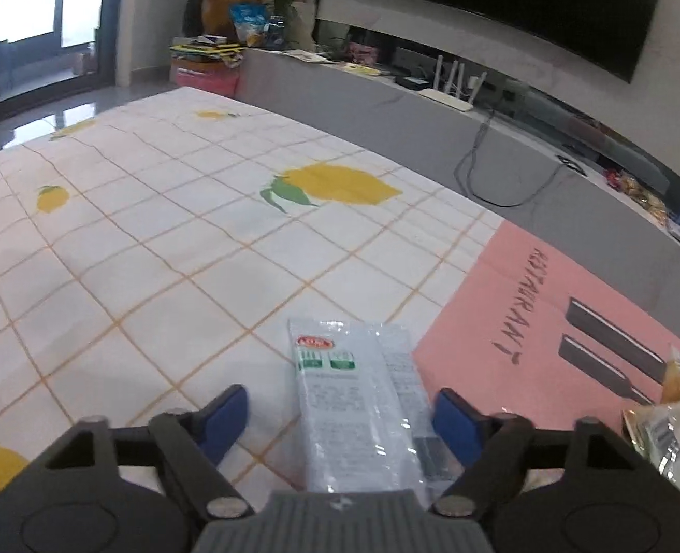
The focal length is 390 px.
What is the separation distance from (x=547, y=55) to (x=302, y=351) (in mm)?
1469

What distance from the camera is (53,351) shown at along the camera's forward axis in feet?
0.493

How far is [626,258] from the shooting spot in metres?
1.022

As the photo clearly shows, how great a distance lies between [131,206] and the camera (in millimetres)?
251

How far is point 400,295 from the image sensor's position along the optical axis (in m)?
0.228

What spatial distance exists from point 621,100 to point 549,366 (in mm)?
1367

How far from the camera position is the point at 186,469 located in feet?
0.208

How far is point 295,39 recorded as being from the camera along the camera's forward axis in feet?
5.206

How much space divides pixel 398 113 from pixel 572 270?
114.2cm

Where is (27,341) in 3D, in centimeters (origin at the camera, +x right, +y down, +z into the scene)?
(-16.0, 3.0, 14.9)

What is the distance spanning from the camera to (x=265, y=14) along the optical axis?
153.7 centimetres

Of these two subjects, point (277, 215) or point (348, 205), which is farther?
point (348, 205)

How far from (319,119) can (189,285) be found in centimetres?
143.1

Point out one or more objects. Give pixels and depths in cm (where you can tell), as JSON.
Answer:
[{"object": "pink mat", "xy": [530, 316], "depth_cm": 23.8}, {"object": "long clear packet", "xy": [354, 400]}, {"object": "tabletop", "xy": [151, 243], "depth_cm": 22.3}]

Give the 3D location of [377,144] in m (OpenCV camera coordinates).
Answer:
(0.140, -0.496, 1.395)

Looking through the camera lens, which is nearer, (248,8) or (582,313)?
(582,313)

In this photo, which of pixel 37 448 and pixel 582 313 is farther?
pixel 582 313

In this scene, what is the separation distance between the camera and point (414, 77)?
140.5cm
